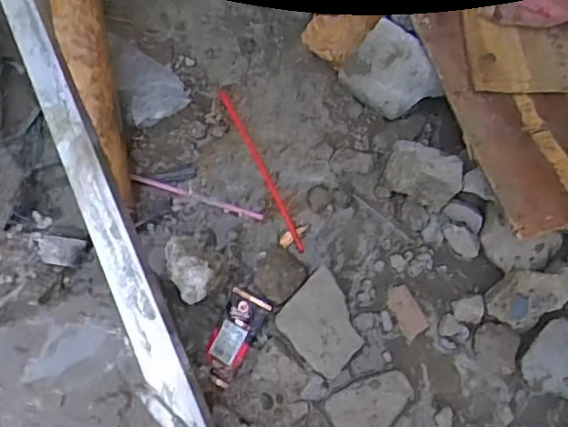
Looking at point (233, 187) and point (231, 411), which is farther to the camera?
point (233, 187)

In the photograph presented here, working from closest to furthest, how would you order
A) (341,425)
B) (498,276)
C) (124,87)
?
(341,425)
(498,276)
(124,87)

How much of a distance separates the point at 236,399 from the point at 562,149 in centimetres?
48.1

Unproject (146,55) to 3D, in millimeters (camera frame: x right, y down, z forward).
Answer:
(-199, -227, 824)

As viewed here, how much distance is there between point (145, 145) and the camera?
0.80 meters

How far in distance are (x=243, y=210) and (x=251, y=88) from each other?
0.597 feet

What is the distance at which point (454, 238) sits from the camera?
71.9 centimetres

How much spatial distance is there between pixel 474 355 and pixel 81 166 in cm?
49.7

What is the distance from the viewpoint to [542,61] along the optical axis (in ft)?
2.33

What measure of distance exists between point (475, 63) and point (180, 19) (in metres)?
0.44

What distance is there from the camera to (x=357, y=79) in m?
0.76

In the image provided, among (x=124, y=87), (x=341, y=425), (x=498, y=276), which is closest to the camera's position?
(x=341, y=425)

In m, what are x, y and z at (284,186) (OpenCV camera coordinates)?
(0.001, -0.035, 0.759)

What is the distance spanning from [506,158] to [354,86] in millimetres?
219

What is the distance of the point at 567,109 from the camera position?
69.6 centimetres

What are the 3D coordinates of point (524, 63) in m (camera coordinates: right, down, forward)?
(0.296, -0.185, 0.706)

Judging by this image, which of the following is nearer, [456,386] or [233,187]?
[456,386]

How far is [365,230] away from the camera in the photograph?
0.73m

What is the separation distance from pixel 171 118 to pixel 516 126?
45.3cm

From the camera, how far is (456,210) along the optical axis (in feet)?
2.44

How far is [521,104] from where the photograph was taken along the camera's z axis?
697mm

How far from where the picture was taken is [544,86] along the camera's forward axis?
699 millimetres

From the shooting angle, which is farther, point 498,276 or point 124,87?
point 124,87
